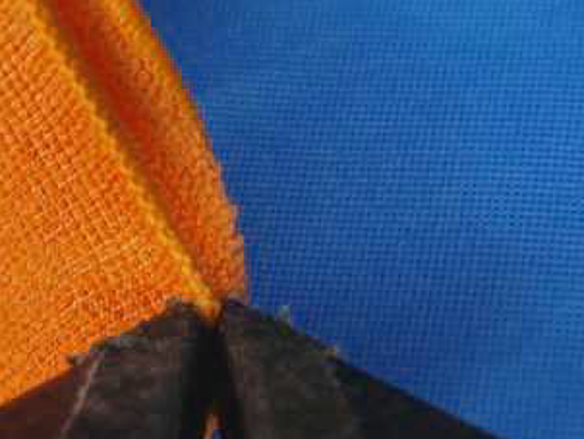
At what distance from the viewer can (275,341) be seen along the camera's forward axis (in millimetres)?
137

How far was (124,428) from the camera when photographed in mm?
104

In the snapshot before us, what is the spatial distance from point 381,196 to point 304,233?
0.049ft

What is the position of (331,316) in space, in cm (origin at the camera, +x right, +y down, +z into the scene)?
(0.7, 1.6, 21.4)

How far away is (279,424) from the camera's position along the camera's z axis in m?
0.106

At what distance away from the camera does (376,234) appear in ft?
0.717

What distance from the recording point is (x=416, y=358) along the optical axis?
0.212 metres

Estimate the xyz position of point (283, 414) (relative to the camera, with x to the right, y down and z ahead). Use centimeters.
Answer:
(-0.1, 1.7, 10.8)

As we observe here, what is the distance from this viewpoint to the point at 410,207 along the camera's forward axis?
22.0 cm

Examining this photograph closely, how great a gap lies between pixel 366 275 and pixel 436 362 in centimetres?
1.9

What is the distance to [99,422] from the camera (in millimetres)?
105

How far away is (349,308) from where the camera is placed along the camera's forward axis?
0.214 m

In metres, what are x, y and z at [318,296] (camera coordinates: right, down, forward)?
(0.004, 0.013, 0.215)

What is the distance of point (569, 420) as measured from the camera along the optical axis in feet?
0.682
